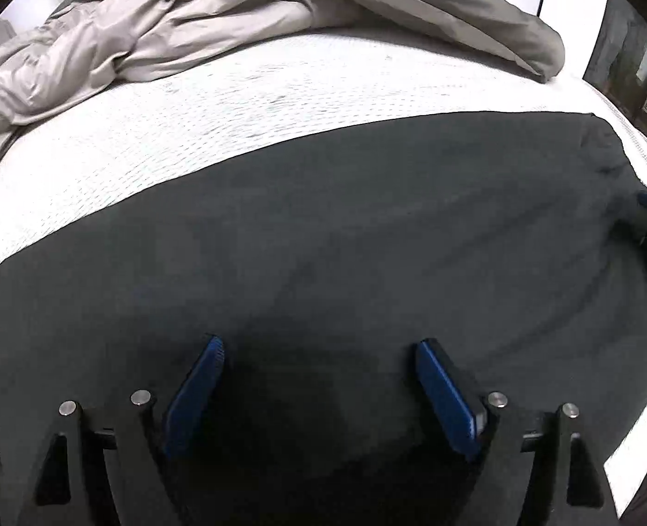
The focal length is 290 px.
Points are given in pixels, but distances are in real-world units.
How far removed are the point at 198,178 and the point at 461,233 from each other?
0.17m

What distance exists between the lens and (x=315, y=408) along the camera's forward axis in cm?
10.9

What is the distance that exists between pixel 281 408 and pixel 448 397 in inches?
2.70

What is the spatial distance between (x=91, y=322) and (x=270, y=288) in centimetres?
11.3

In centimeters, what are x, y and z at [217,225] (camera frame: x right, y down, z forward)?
(-6.1, -2.2, 15.5)

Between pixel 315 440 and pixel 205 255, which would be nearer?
pixel 315 440

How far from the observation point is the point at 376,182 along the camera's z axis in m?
0.17

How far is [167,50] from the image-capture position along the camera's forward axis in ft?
1.08

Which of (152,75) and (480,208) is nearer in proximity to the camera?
(480,208)

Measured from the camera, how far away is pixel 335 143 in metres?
0.19

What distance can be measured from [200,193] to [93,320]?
0.343ft

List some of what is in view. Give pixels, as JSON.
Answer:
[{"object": "white bed", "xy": [187, 112]}, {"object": "crumpled grey duvet", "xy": [141, 33]}]

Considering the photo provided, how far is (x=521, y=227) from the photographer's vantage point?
162mm

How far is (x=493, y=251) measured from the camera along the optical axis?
0.15 m

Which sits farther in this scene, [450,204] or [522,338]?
[450,204]

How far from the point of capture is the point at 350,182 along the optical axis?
173mm

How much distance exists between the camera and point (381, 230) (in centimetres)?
15.6

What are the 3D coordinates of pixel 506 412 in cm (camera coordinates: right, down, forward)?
(5.6, 4.5, 6.4)
